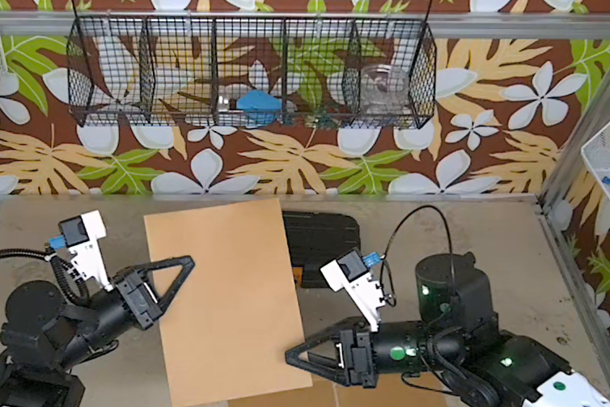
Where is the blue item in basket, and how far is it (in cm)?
(264, 108), 95.4 cm
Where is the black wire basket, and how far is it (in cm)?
(146, 60), 98.6 cm
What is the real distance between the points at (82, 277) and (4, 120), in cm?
59.6
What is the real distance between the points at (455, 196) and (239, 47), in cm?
58.9
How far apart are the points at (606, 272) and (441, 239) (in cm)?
29.5
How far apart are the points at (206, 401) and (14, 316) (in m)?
0.25
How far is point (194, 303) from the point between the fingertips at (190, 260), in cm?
5.2
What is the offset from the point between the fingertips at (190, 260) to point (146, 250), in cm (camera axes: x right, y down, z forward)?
-5.1, -1.3, -1.3
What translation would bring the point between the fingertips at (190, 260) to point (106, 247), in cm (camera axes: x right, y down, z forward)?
-9.3, -1.6, -4.4
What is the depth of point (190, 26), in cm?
93.9
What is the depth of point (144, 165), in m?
1.21
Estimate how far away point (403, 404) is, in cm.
94.9
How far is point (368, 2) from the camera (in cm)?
94.0
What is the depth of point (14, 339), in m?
0.57
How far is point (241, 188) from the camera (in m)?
1.27
